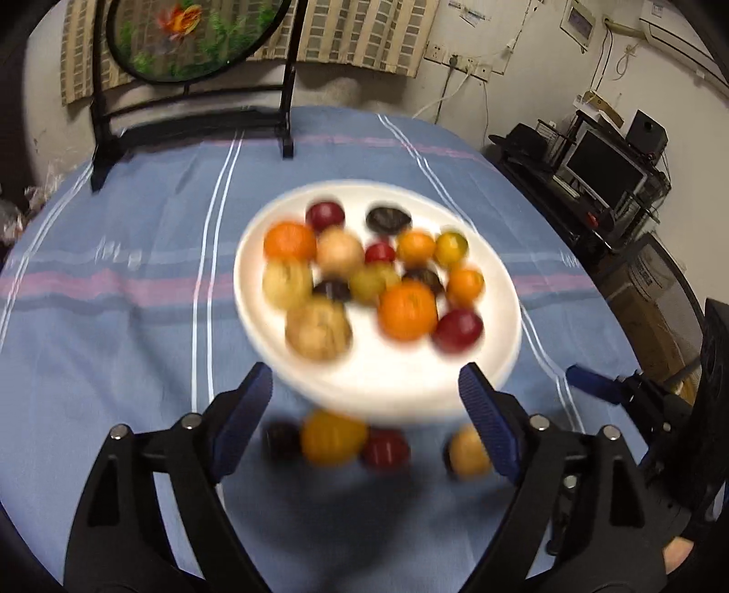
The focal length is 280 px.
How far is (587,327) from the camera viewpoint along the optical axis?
27.9cm

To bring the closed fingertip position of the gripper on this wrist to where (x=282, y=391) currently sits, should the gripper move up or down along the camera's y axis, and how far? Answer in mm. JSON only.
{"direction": "down", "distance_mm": 36}

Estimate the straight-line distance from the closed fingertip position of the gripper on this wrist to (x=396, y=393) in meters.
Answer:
0.07

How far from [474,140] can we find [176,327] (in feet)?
4.61

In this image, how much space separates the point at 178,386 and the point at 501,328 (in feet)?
0.88

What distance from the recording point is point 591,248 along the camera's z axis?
794mm

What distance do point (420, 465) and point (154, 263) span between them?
290 mm

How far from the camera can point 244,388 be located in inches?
3.61

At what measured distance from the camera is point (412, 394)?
0.19 meters

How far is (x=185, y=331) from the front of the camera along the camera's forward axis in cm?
18.8

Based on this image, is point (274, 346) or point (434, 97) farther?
point (434, 97)

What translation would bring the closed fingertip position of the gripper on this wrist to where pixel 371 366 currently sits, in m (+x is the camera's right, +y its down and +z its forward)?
(0.005, 0.022, 0.071)

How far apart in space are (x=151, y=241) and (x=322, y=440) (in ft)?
0.85

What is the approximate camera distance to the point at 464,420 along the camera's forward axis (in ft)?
0.61

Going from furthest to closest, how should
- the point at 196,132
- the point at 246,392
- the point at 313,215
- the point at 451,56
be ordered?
the point at 451,56 > the point at 196,132 > the point at 313,215 > the point at 246,392

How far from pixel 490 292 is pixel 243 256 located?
0.23 meters

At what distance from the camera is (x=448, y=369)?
0.693 feet

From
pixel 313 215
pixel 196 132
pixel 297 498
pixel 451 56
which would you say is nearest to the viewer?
pixel 297 498

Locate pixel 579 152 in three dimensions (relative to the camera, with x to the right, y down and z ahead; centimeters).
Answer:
(112.5, -71.7, 100.5)

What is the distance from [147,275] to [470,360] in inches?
11.97

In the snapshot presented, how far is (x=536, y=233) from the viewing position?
381mm

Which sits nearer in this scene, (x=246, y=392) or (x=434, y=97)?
(x=246, y=392)

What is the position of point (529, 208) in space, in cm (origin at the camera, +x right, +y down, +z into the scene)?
(31.0, -15.2, 44.4)

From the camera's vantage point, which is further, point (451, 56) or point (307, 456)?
point (451, 56)

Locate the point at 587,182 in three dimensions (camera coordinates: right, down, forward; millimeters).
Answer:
(1135, -544, 1005)

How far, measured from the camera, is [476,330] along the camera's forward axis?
198 millimetres

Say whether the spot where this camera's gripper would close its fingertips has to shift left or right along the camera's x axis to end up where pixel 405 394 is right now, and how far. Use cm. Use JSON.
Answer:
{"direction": "right", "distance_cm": 3.0}
